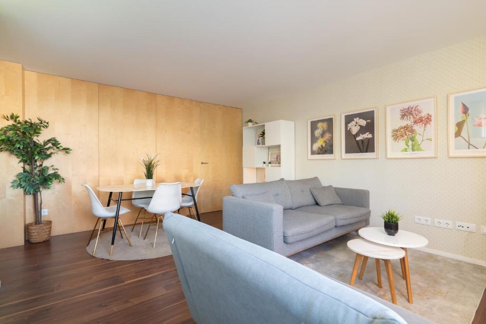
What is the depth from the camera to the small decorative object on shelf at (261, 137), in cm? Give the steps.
Edges: (262, 129), (262, 145)
True size across the line of sight ~ 34.1 cm
Size in the image = 145 - 129 = 16 px
Focal length ~ 240 px
Distance = focal length * true size / size in the image = 240 * 34.1 / 16 = 511.5 cm
